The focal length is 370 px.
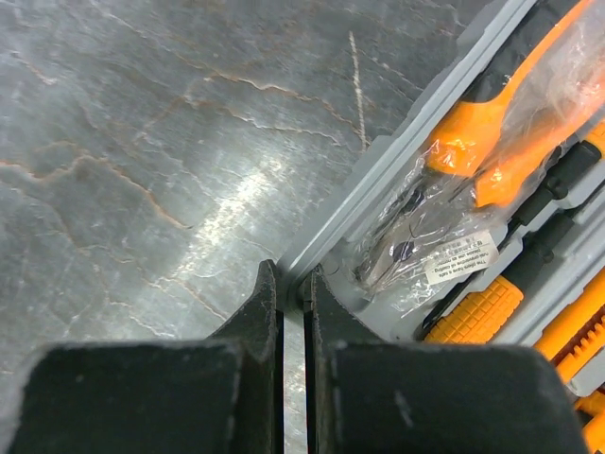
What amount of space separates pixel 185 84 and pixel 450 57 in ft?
0.501

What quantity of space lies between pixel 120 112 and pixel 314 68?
121 mm

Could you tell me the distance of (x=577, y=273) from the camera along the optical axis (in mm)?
164

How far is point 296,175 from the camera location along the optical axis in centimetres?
21.6

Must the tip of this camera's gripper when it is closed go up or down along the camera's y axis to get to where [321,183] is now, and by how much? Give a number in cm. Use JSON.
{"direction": "up", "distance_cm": 4.3}

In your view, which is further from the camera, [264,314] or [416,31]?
[416,31]

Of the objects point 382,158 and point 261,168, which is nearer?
point 382,158

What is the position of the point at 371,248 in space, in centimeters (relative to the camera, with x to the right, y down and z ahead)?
(2.7, 0.8, 14.4)

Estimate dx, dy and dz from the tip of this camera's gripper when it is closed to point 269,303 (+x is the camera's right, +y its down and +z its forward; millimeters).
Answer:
(-6, 3, -49)

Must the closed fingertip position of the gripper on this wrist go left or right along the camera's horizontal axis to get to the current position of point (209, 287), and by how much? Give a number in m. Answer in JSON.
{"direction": "left", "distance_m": 0.054}

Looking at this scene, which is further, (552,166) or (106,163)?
(106,163)

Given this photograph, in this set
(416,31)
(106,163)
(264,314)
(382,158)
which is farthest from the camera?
(106,163)

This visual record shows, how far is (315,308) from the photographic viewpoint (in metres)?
0.096

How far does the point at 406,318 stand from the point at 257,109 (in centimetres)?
14.2

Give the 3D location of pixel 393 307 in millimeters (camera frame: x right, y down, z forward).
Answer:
(39, 33, 155)

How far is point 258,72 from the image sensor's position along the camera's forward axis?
0.706 ft

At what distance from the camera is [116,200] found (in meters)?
0.230

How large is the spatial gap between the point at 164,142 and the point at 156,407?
216mm

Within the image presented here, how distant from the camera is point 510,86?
0.130 meters

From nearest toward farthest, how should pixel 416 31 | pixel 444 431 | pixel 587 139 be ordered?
1. pixel 444 431
2. pixel 587 139
3. pixel 416 31

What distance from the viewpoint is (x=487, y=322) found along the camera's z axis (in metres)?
0.164

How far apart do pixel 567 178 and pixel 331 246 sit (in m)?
0.107

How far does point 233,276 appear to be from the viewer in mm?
224

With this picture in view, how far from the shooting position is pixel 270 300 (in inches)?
4.07

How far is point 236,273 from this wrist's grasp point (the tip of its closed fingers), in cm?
8.4

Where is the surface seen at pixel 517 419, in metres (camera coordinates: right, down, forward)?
(0.018, 0.016, 0.030)
